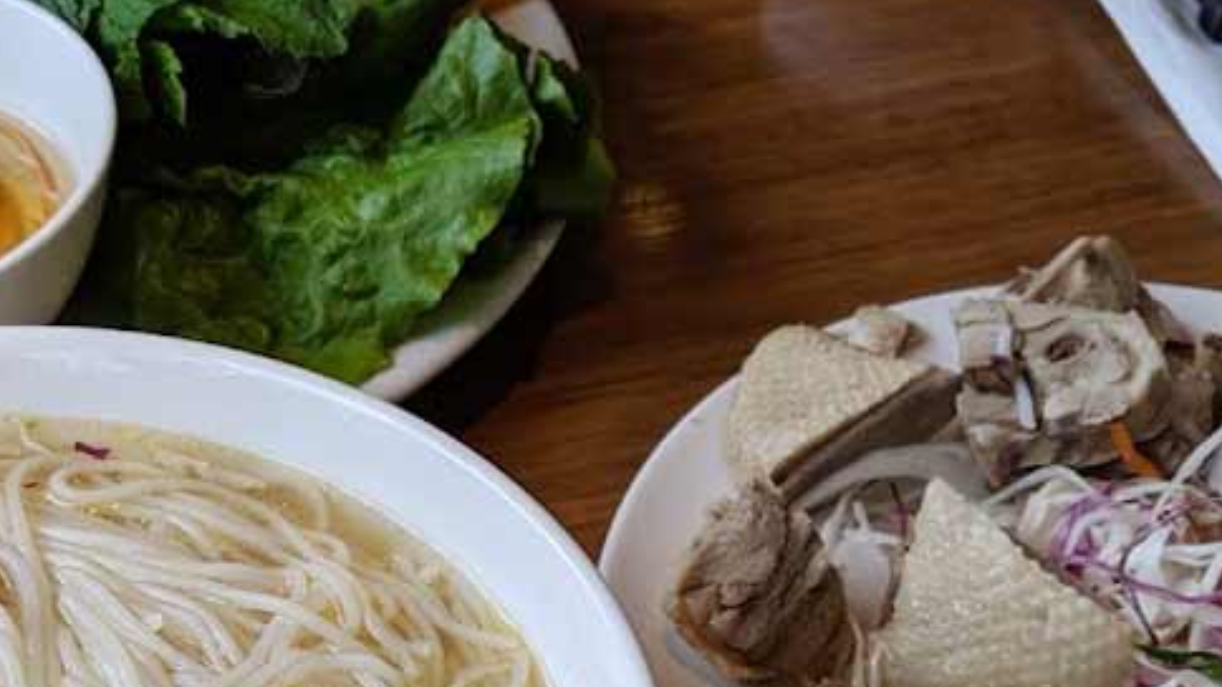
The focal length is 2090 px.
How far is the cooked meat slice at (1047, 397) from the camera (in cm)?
41.6
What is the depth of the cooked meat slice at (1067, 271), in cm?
43.1
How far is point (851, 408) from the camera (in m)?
0.410
